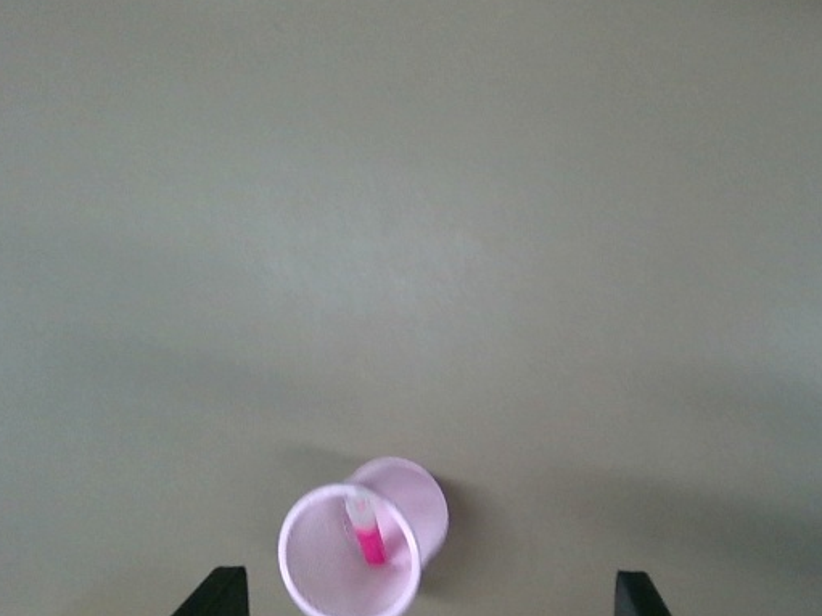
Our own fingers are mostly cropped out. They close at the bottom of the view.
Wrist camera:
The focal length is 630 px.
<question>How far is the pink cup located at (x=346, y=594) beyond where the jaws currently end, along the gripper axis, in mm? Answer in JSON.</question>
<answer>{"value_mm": 245}</answer>
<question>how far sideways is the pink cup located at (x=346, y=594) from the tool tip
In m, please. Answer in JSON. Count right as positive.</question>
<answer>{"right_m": -0.074}</answer>
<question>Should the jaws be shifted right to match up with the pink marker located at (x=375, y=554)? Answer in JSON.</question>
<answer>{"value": false}</answer>
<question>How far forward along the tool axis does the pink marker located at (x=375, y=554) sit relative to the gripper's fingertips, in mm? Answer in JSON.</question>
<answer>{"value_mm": 275}</answer>
